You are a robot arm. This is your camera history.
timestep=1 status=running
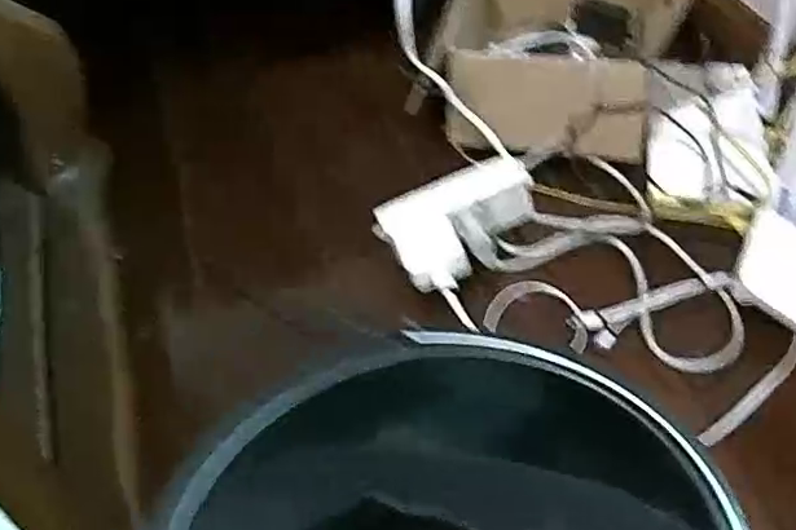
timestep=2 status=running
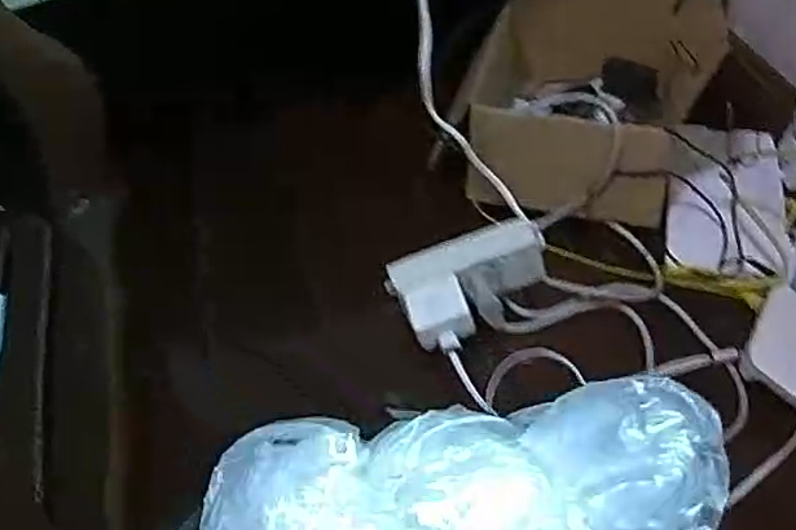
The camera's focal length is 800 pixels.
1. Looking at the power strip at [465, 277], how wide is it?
8.2 centimeters
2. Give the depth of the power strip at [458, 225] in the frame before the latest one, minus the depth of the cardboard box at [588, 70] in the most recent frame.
-22.5 centimeters
